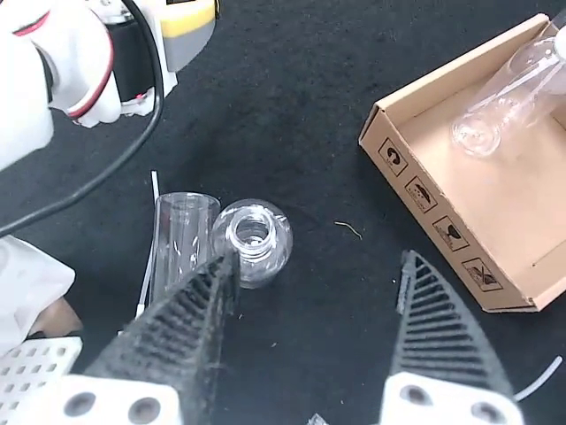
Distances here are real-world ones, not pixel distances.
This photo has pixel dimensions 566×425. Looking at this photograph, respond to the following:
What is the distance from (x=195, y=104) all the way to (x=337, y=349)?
20.6cm

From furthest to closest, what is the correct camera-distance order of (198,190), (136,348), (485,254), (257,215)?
(198,190) > (485,254) > (257,215) > (136,348)

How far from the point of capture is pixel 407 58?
330 millimetres

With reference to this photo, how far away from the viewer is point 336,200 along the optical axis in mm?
291

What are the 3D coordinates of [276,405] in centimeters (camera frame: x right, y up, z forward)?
(-0.1, -12.2, 24.9)

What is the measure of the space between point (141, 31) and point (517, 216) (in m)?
0.273

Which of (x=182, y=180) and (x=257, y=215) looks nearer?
(x=257, y=215)

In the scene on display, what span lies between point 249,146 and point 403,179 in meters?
0.114

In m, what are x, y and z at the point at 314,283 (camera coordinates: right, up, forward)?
(0.024, -0.051, 0.273)

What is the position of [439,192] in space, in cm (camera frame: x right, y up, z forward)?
(9.8, 1.0, 24.6)

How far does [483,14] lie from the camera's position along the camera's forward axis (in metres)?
0.346

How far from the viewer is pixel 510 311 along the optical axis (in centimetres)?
24.8

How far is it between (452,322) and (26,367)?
0.771 ft

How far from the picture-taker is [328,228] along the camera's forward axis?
0.285 m

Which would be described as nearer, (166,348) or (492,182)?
(166,348)

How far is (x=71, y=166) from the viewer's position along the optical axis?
291 millimetres

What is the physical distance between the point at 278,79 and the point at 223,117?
0.180ft

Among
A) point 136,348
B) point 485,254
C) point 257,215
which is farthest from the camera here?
point 485,254

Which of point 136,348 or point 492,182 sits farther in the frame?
point 492,182

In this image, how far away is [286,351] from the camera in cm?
25.9

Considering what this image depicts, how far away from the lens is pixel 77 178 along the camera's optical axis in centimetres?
28.9

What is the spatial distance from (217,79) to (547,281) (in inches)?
10.45

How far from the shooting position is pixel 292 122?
1.015 feet
